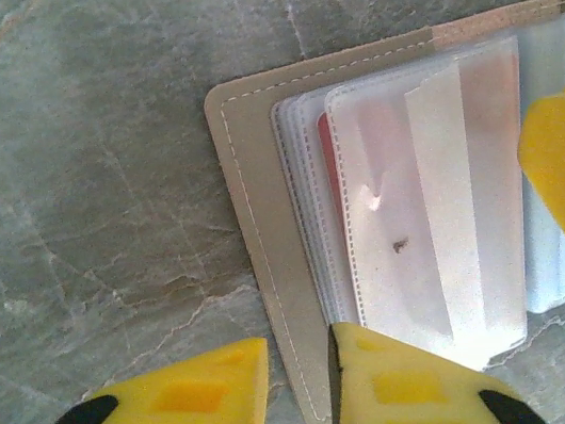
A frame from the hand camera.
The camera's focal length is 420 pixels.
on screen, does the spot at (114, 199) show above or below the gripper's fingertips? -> The spot at (114, 199) appears above the gripper's fingertips in the camera image.
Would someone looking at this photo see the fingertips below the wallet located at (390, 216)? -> Yes.
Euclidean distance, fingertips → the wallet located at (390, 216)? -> 1.7 in in a straight line.
